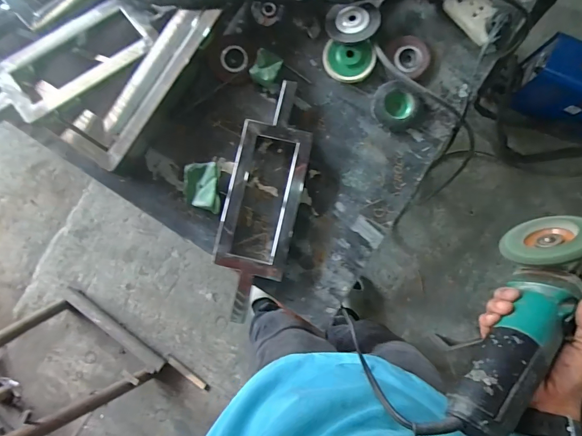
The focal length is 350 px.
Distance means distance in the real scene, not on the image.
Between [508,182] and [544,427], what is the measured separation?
1.214 m

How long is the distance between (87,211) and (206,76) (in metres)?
1.080

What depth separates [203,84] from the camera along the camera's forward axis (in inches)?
25.89

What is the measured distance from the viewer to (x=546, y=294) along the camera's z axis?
384 mm

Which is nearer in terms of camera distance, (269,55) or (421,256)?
(269,55)

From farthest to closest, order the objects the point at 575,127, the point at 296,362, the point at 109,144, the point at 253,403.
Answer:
the point at 575,127 > the point at 109,144 > the point at 296,362 > the point at 253,403

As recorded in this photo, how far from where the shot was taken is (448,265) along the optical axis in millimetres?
1376

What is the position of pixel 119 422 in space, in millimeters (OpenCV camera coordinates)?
(-688, 818, 1408)

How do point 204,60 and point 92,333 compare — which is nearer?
point 204,60

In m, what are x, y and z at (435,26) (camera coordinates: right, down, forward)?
(0.273, -0.362, 0.667)

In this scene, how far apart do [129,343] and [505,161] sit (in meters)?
1.638

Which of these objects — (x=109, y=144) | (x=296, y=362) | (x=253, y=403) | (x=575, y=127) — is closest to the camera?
(x=253, y=403)

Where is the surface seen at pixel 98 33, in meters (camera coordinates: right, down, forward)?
(-0.361, -0.346, 0.660)

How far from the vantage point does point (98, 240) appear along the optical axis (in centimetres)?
146.4

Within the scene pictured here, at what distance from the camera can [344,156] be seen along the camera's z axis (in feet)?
2.176

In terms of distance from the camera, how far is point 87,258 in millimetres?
1450

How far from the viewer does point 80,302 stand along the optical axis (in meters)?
1.384

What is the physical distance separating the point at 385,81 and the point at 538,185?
1.014 metres

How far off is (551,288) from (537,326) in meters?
0.050

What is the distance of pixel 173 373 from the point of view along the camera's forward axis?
1.371m

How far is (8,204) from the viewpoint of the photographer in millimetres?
1498

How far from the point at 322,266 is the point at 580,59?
3.683 feet
